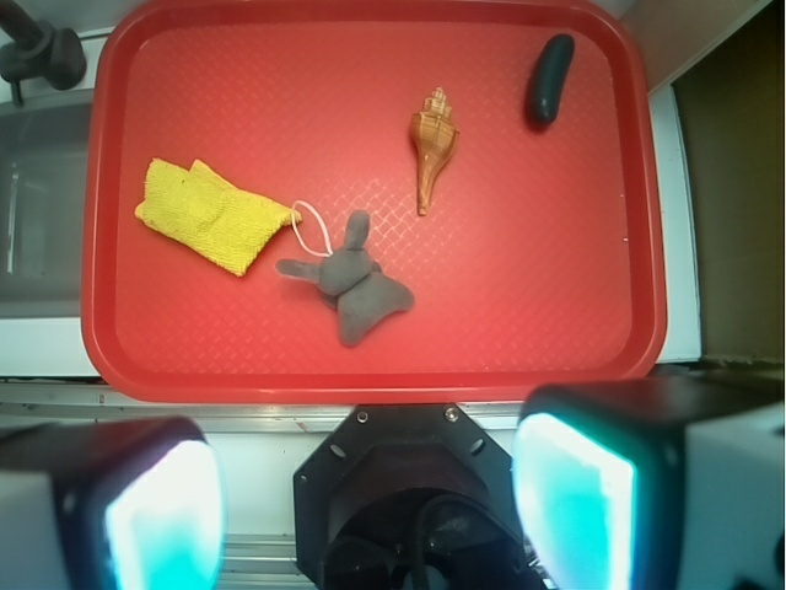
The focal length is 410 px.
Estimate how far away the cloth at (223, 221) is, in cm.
28.2
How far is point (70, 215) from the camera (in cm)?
29.1
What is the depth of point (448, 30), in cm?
29.9
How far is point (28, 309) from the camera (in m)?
0.286
